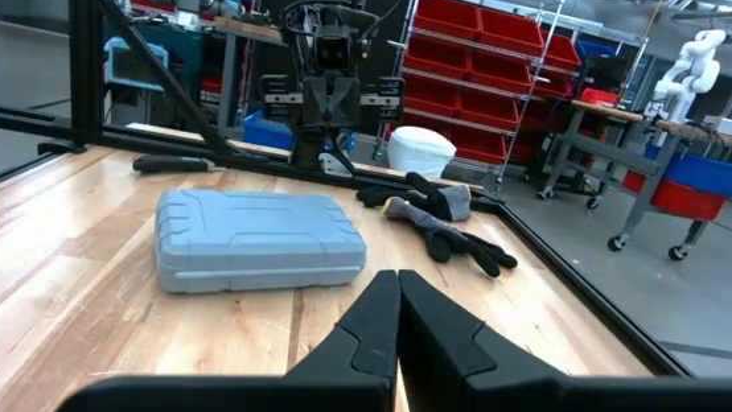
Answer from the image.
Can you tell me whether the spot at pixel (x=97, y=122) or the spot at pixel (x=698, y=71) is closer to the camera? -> The spot at pixel (x=97, y=122)
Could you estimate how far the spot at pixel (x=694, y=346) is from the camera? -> Approx. 203 cm
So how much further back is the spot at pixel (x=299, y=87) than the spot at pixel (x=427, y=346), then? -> Approx. 49 cm
